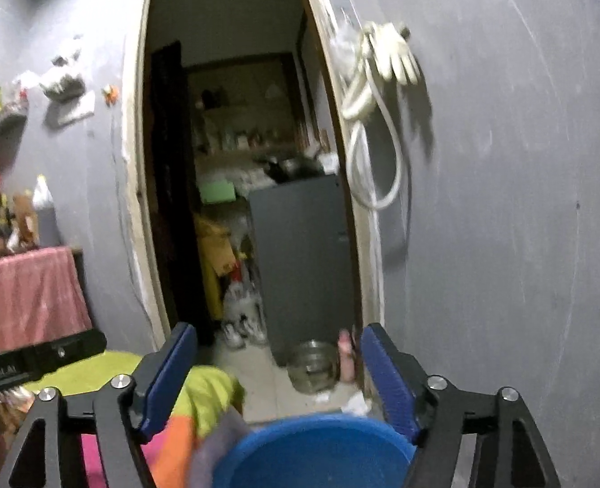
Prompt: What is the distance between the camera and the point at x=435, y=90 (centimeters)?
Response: 52.9 centimeters

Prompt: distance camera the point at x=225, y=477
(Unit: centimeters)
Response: 25.1 centimeters

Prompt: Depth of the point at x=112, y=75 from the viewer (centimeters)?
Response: 66.7 centimeters

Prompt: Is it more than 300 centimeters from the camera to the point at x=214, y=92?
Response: No

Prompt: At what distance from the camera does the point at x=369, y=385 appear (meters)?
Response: 0.921 meters

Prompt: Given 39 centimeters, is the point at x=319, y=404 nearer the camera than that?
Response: No

